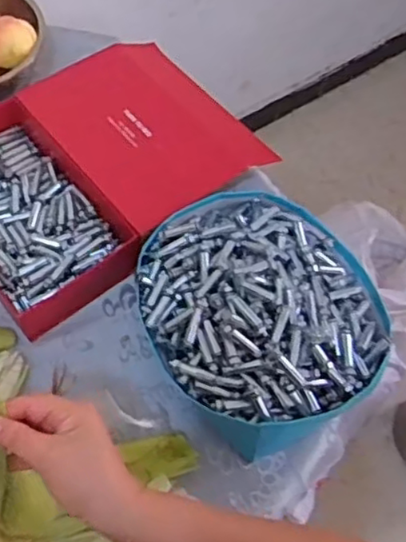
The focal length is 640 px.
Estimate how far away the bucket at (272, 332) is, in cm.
76.2
